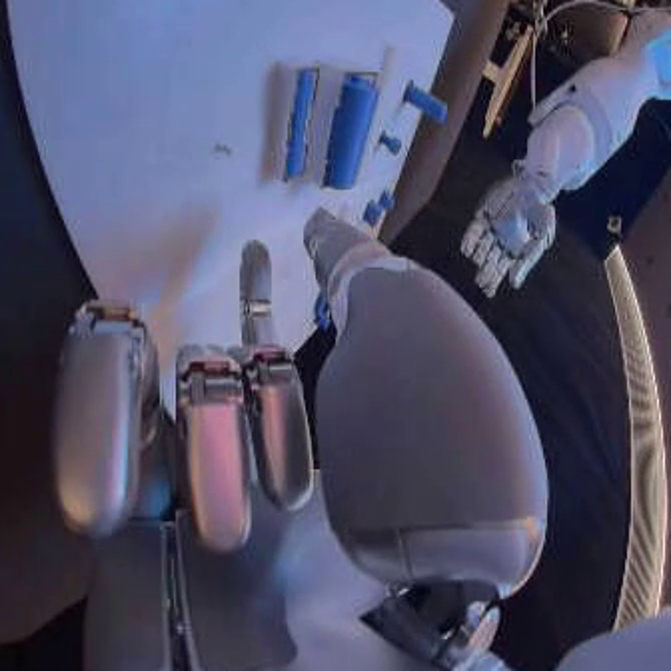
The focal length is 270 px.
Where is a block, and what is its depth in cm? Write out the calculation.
Position in the image: (352, 130)
Edge pixels: (335, 188), (363, 76)
Size in the image = √((363 - 335)² + (188 - 76)²) = 115 px
Actual size ≈ 6.6 cm
Depth = focal length × actual size / size in the image = 270 × 6.6 / 115 = 15.5 cm
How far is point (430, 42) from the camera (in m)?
0.22
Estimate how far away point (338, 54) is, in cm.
14.2
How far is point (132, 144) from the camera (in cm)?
8.5
